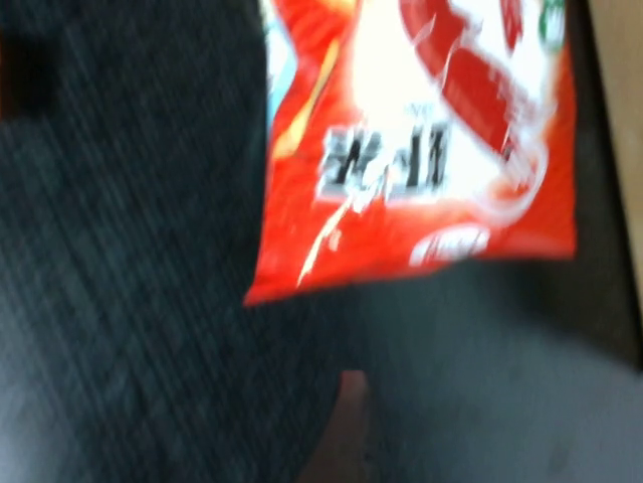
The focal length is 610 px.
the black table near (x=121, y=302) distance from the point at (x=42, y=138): 7.6 cm
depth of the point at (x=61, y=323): 26.7 cm
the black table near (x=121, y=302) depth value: 27.2 cm
